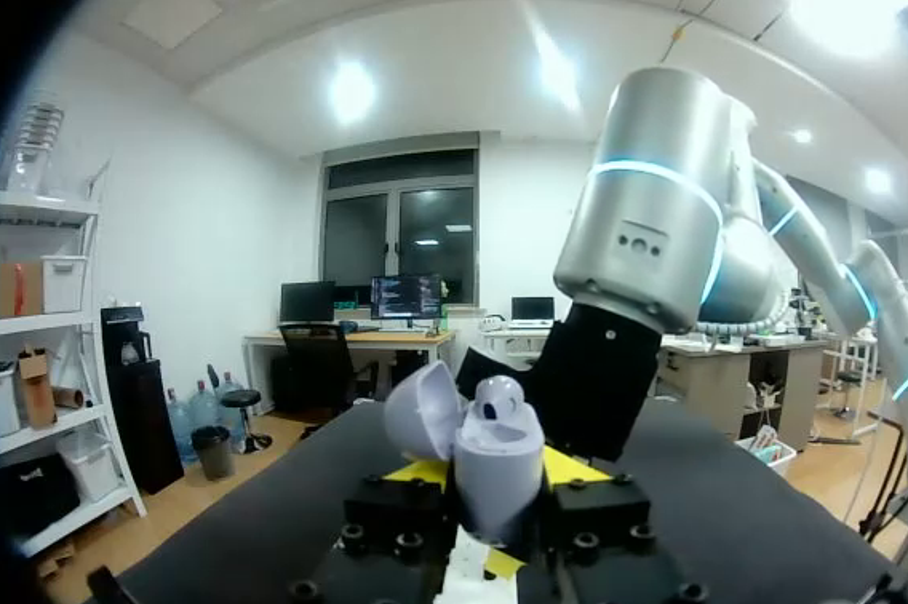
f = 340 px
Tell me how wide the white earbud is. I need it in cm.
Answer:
1.6
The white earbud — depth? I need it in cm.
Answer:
10.1
